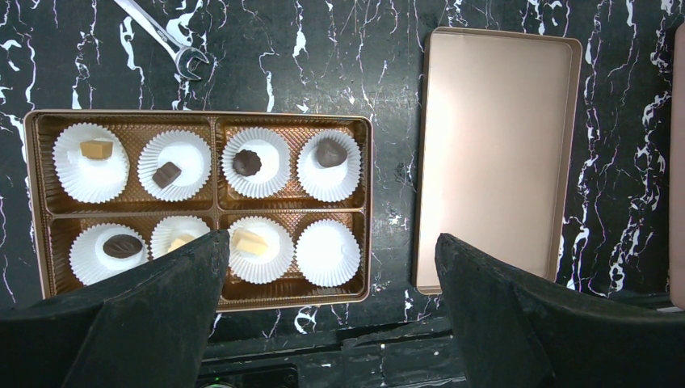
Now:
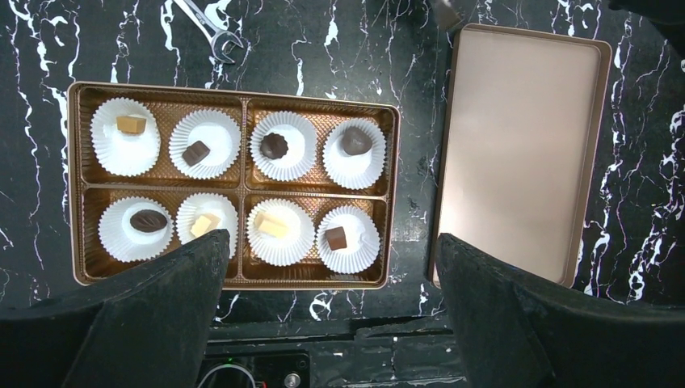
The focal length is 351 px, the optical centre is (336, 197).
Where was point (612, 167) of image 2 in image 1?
[588, 163]
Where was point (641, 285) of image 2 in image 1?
[622, 276]
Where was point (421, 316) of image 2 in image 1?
[407, 322]
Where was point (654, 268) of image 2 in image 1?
[633, 259]
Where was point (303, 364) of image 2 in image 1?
[291, 379]
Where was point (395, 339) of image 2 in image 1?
[382, 346]
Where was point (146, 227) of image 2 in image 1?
[120, 253]
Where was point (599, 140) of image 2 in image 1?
[574, 136]
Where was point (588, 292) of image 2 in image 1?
[571, 286]
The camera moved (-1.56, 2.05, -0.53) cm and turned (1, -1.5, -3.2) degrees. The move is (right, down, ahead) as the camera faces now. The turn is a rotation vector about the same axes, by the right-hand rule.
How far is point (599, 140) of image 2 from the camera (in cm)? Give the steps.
Match in image 1: (574, 136)
Lens distortion: small
With the camera's turn undone = (574, 136) rotated by (-1, 1.5, 3.2) degrees = (590, 155)
Shift in y = 155 - 140 = 15 px
Pixels from centre = 155 - 197 = -42 px
Depth = (focal length × move down - pixels from centre × move ahead) / shift = (351 × 2.05 - (-42) × (-0.53)) / 15 = (719.55 - 22.26) / 15 = 697.29 / 15 = 46.5 cm
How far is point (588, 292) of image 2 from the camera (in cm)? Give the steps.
Match in image 1: (571, 286)
Lens distortion: small
With the camera's turn undone = (571, 286) rotated by (-1, 1.5, 3.2) degrees = (580, 308)
Shift in y = 308 - 292 = 16 px
Pixels from centre = 308 - 197 = 111 px
Depth = (focal length × move down - pixels from centre × move ahead) / shift = (351 × 2.05 - 111 × (-0.53)) / 16 = (719.55 - (-58.83)) / 16 = 778.38 / 16 = 48.6 cm
